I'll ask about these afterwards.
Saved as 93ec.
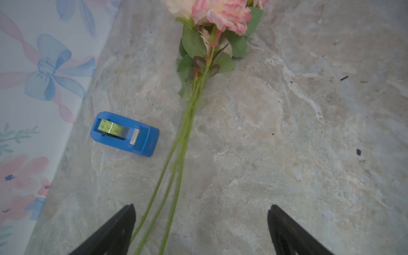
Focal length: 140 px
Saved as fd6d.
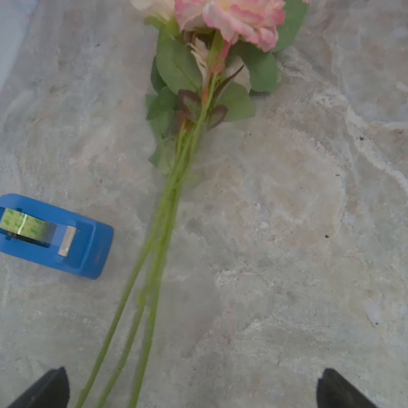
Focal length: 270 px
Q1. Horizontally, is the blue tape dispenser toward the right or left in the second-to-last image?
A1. left

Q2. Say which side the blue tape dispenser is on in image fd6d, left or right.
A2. left

